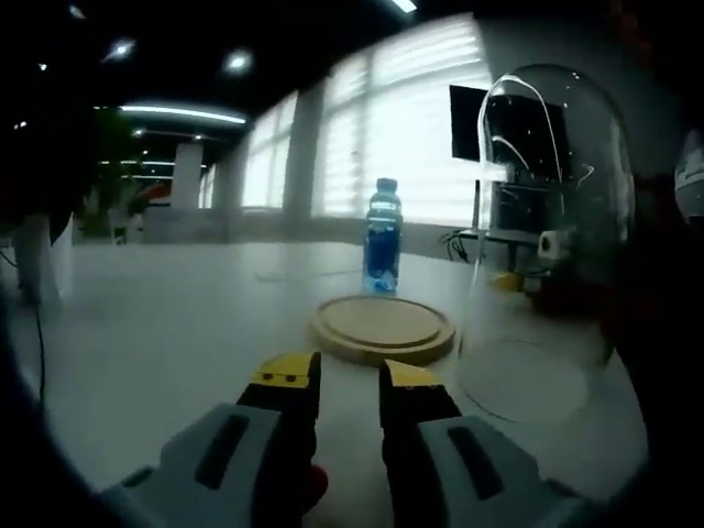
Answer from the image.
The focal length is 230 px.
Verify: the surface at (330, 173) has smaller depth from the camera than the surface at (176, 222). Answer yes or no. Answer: No.
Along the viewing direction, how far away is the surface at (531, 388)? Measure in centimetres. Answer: 13.5 cm.
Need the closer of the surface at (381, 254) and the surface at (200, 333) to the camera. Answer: The surface at (200, 333).
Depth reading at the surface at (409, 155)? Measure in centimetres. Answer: 149.7 cm.
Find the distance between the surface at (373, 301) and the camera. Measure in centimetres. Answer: 33.3 cm.
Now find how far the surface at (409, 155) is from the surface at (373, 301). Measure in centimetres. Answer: 143.9 cm.
